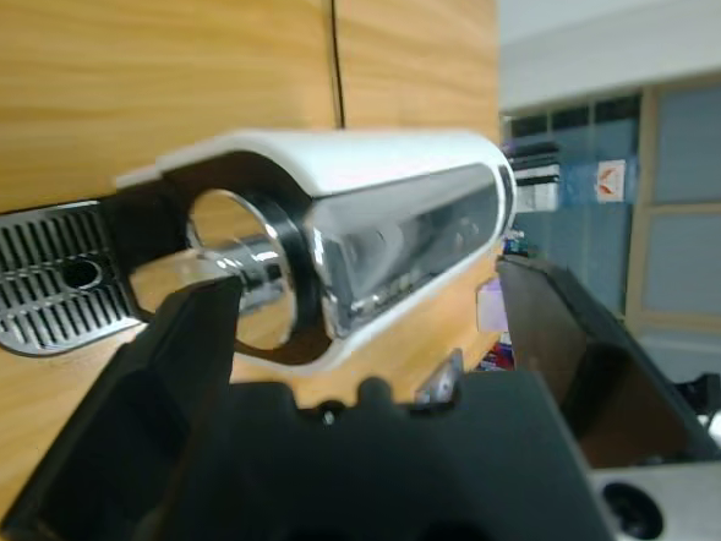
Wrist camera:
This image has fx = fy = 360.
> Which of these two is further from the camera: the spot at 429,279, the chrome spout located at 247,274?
It would be the spot at 429,279.
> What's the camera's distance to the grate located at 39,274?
It's roughly 20.3 cm from the lens.
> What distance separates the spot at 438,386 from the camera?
About 64.7 cm.
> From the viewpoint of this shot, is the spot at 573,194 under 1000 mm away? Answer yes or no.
No
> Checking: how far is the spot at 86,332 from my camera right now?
The camera is 22.2 cm from the spot at 86,332.
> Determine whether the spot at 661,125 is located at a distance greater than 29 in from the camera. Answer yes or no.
Yes
